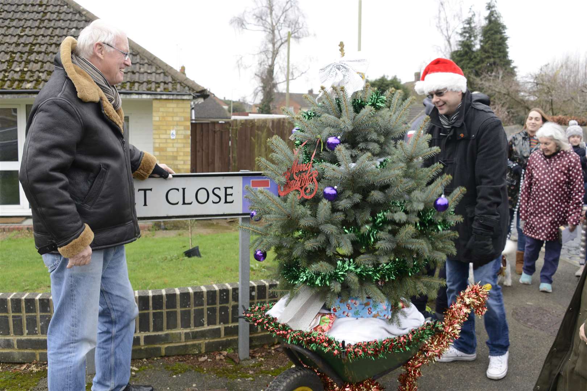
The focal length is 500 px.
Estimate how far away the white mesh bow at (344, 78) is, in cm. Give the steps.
Edges: (318, 72), (366, 72)
True size ≈ 27.3 cm
Size in pixels = 366 - 318 = 48 px
Distance = focal length × true size / size in pixels = 500 × 27.3 / 48 = 284.4 cm
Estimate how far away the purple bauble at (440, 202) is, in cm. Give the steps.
Edges: (435, 209), (447, 199)
True size ≈ 8.0 cm
Size in pixels = √((447 - 435)² + (209 - 199)²) = 16 px
Distance = focal length × true size / size in pixels = 500 × 8.0 / 16 = 250.0 cm
